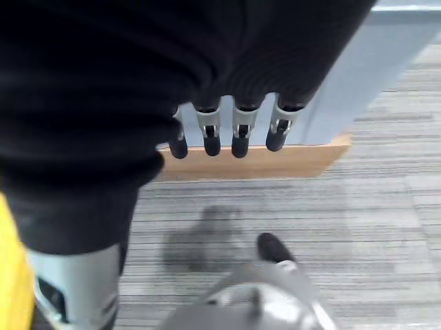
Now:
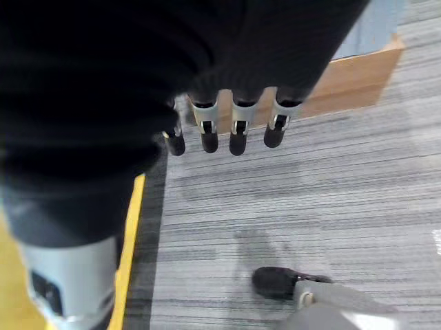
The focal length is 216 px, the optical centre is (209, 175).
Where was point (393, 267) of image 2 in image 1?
out of view
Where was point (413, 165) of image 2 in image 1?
[343, 251]
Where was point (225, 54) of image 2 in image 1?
on the gripper
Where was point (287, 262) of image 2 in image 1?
out of view
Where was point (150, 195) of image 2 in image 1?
hidden
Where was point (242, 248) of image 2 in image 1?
out of view
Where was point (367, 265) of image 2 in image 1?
out of view
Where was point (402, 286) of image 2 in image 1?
out of view
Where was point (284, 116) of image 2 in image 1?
on the gripper
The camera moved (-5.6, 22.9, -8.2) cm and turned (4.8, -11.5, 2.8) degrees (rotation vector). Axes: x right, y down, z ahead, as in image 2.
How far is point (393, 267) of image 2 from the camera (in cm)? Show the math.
Match in image 1: out of view, so can't triangulate
Depth ~ 46.9 cm
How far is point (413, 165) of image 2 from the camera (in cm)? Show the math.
Match in image 1: (343, 251)
Lens distortion: small
Corrected for the turn = (343, 251) rotated by (-4.8, 11.5, -2.8) degrees = (425, 278)
Disparity in y = 278 - 165 = 113 px
Pixels from centre = 278 - 175 = 103 px
Depth = (focal length * move down - pixels from centre * move ahead) / disparity = (216 * 22.9 - 103 * (-8.2)) / 113 = (4946.4 - (-844.6)) / 113 = 5791 / 113 = 51.2 cm
